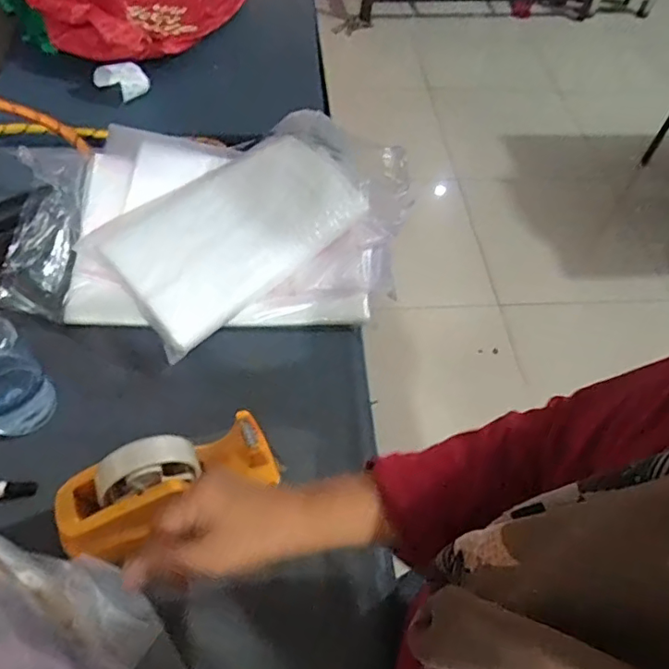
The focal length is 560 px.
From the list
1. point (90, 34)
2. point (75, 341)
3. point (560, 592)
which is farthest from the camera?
point (90, 34)

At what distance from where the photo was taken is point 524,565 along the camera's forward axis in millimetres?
255

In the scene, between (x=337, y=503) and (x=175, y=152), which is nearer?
(x=337, y=503)

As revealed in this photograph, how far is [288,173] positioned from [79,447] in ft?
1.374

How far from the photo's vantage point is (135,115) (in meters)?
1.030

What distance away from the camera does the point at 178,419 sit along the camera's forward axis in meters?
0.621

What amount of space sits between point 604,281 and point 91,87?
158.9 cm

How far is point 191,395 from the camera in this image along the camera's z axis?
0.629 metres

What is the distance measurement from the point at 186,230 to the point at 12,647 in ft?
1.582

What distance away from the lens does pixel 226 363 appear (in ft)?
2.146

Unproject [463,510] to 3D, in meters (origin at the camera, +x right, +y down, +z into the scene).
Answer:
(0.084, 0.115, 0.369)

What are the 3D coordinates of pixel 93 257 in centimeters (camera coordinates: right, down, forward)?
(-28.8, -9.2, 67.5)

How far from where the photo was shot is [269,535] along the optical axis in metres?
0.375

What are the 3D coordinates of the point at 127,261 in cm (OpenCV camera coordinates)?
(-23.9, -8.5, 65.2)

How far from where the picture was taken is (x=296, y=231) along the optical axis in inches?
28.31

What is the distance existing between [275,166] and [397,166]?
16.5cm

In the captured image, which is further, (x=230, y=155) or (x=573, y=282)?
(x=573, y=282)

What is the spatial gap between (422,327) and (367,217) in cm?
106.8

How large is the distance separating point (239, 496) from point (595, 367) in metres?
1.872

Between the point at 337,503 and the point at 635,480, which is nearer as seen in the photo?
the point at 635,480

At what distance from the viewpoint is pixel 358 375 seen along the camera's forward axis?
67.3cm

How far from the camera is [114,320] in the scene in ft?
2.252

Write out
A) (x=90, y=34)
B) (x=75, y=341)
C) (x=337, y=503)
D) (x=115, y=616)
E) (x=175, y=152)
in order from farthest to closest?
1. (x=90, y=34)
2. (x=175, y=152)
3. (x=75, y=341)
4. (x=115, y=616)
5. (x=337, y=503)
